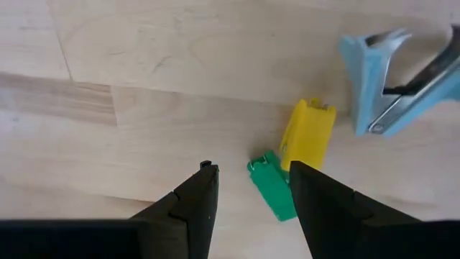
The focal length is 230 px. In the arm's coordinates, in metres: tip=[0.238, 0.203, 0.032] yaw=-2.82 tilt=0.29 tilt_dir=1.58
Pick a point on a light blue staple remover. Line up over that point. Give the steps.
Light blue staple remover: pixel (374, 79)
Spot straight below the gripper: (254, 129)
Offset right in the picture ≈ 0.046 m
Offset up in the picture ≈ 0.042 m
Picture right, in the arm's axes = (cos(yaw), sin(yaw)) = (cos(-2.82), sin(-2.82)) = (-0.949, -0.316)
Picture up, in the arm's axes = (-sin(yaw), cos(yaw)) = (0.316, -0.949)
Move = offset right × picture right + offset up × picture up = 0.046 × (-0.949, -0.316) + 0.042 × (0.316, -0.949) = (-0.030, -0.054) m
Goal = tip + move = (0.238, 0.203) + (-0.030, -0.054) = (0.208, 0.149) m
Distance to move = √((-0.030)² + (-0.054)²) = 0.062 m
Lined up before moving (within 0.02 m)? 0.062 ≥ 0.02, so no
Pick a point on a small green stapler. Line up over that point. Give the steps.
Small green stapler: pixel (273, 183)
Spot straight below the gripper: (254, 129)
Offset right in the picture ≈ 0.012 m
Offset up in the picture ≈ -0.021 m
Picture right, in the arm's axes = (cos(yaw), sin(yaw)) = (cos(-2.82), sin(-2.82)) = (-0.949, -0.316)
Picture up, in the arm's axes = (-sin(yaw), cos(yaw)) = (0.316, -0.949)
Move = offset right × picture right + offset up × picture up = 0.012 × (-0.949, -0.316) + (-0.021) × (0.316, -0.949) = (-0.018, 0.016) m
Goal = tip + move = (0.238, 0.203) + (-0.018, 0.016) = (0.220, 0.219) m
Distance to move = √((-0.018)² + 0.016²) = 0.024 m
Lined up before moving (within 0.02 m)? 0.024 ≥ 0.02, so no
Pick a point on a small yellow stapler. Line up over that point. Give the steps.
Small yellow stapler: pixel (307, 135)
Spot straight below the gripper: (254, 129)
Offset right in the picture ≈ 0.026 m
Offset up in the picture ≈ 0.010 m, ignoring height (the point only appears below the landing spot because of the viewpoint)
Picture right, in the arm's axes = (cos(yaw), sin(yaw)) = (cos(-2.82), sin(-2.82)) = (-0.949, -0.316)
Picture up, in the arm's axes = (-sin(yaw), cos(yaw)) = (0.316, -0.949)
Move = offset right × picture right + offset up × picture up = 0.026 × (-0.949, -0.316) + 0.010 × (0.316, -0.949) = (-0.022, -0.018) m
Goal = tip + move = (0.238, 0.203) + (-0.022, -0.018) = (0.216, 0.185) m
Distance to move = √((-0.022)² + (-0.018)²) = 0.028 m
Lined up before moving (within 0.02 m)? 0.028 ≥ 0.02, so no
